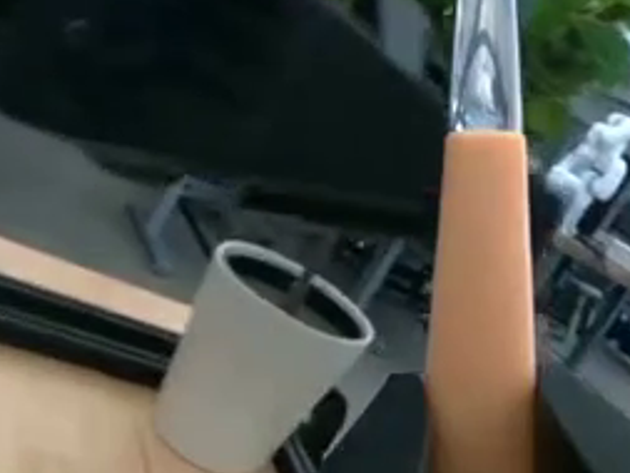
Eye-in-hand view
What's the depth of the spot at pixel (68, 68) in this frame? 5 inches
Looking at this photo, what's the depth of the spot at pixel (140, 275)? 128 inches
Please compute the straight-line distance between the spot at pixel (140, 275) and the spot at pixel (578, 314). 89 inches
Depth check: is the spot at pixel (43, 446) in front of the spot at pixel (578, 314) from the camera's point of view? yes
how about the spot at pixel (534, 85), is it farther than 30 inches from the camera no
